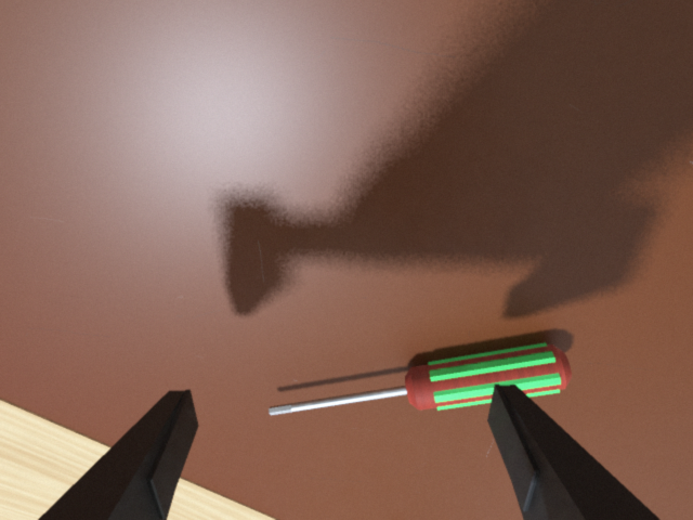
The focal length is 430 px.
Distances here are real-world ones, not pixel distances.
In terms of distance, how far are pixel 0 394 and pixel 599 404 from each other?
264 millimetres

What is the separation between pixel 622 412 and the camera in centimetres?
19.1

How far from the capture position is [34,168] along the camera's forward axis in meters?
0.120

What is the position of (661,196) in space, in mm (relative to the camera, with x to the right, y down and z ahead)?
(91, -18, 124)

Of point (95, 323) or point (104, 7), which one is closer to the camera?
point (104, 7)

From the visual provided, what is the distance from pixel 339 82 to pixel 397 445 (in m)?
0.174

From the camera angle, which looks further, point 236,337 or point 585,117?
point 236,337

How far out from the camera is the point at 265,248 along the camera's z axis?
13.7 centimetres

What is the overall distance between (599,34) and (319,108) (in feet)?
0.221

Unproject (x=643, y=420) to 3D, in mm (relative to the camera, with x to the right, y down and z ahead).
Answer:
(136, 74, 195)

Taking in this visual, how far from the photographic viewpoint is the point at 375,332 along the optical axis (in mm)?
160

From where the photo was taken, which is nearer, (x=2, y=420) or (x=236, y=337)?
(x=236, y=337)

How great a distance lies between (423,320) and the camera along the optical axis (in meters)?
0.156

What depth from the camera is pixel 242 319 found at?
0.514ft

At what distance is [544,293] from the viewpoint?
147 mm

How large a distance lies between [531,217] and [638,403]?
0.393 ft

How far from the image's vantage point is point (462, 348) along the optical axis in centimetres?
16.5

